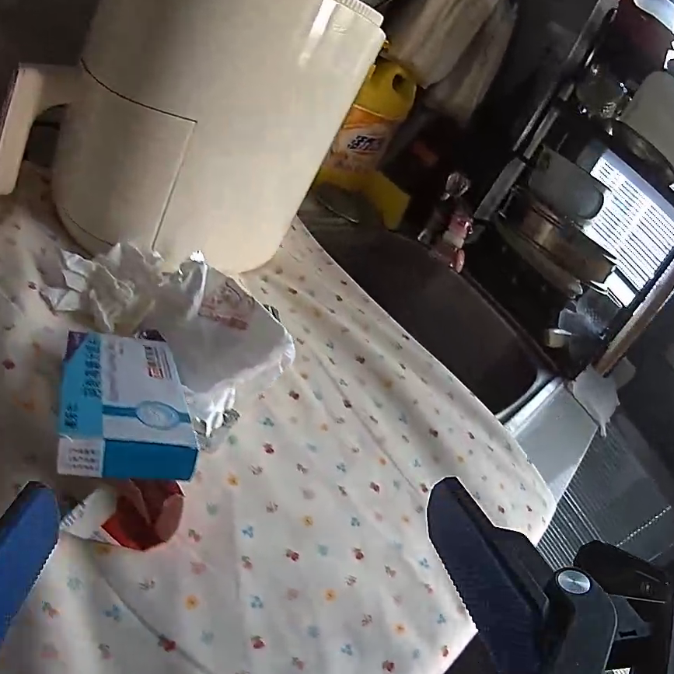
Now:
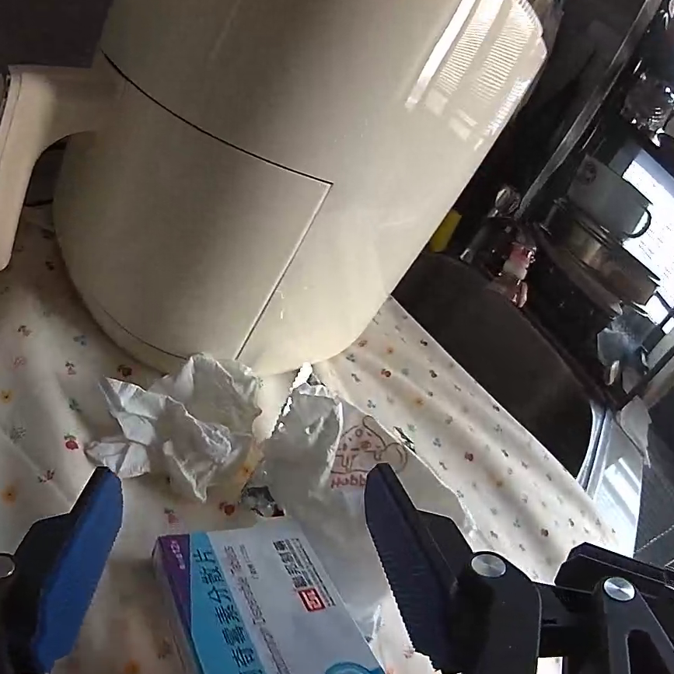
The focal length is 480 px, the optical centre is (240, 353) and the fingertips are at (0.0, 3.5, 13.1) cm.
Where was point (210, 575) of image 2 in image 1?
[91, 348]
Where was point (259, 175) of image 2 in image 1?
[151, 118]
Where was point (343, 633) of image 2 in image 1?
[169, 391]
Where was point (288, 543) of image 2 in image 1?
[154, 347]
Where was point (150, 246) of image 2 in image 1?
[95, 170]
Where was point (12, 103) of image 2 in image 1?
[18, 85]
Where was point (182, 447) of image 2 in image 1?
[101, 293]
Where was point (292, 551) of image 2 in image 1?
[155, 351]
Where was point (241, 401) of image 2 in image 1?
[147, 271]
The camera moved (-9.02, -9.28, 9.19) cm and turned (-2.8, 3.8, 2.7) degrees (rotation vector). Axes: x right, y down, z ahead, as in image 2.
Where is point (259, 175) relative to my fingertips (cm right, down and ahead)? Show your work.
Match in image 1: (151, 118)
Lens distortion: too large to triangulate
Depth ≈ 17.3 cm
Right of the camera ≈ 0.7 cm
Down from the camera ≈ -6.7 cm
From the fingertips = (right, down, depth) - fingertips = (0.7, -6.7, 17.3) - (0.0, 3.5, 13.1) = (0.7, -10.2, 4.2) cm
Is that point where the fingertips would close? no
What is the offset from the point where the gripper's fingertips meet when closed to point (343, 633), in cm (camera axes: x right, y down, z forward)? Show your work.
Match in image 1: (169, 391)
Lens distortion: too large to triangulate
Depth ≈ 15.1 cm
Right of the camera ≈ 3.8 cm
Down from the camera ≈ 10.3 cm
From the fingertips = (right, down, depth) - fingertips = (3.8, 10.3, 15.1) - (0.0, 3.5, 13.1) = (3.8, 6.8, 2.0) cm
Is that point where the fingertips would close? no
